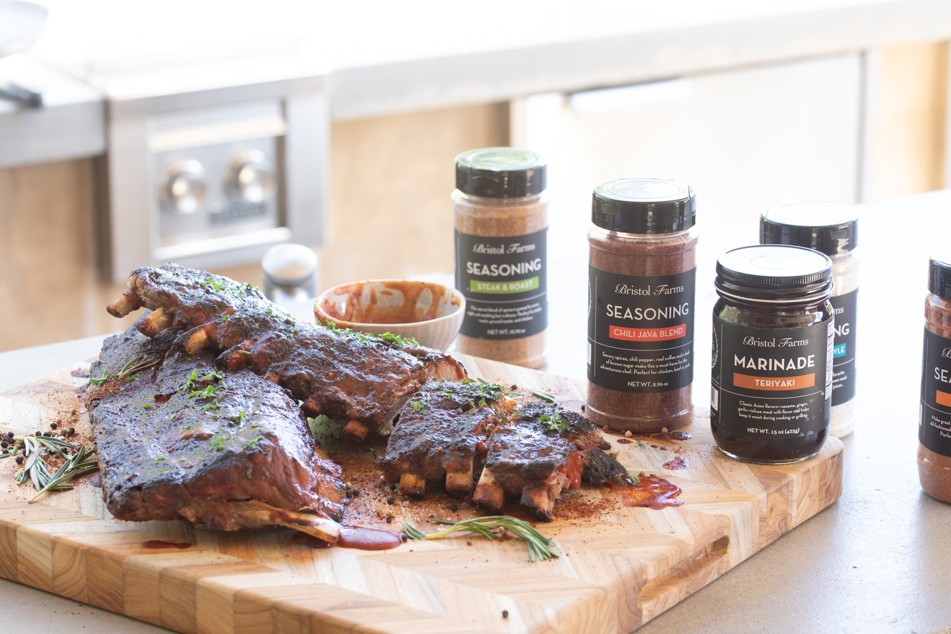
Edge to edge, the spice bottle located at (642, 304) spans 2.4 inches.
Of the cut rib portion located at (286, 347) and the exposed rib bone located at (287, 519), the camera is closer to the exposed rib bone.
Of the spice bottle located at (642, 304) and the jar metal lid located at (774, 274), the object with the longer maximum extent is the spice bottle.
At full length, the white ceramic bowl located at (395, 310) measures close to 4.0 inches.
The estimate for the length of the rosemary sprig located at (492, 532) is 3.2 inches.
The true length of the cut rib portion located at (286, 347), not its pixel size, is 8.2 inches.
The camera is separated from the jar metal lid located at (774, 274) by 34.9 inches.
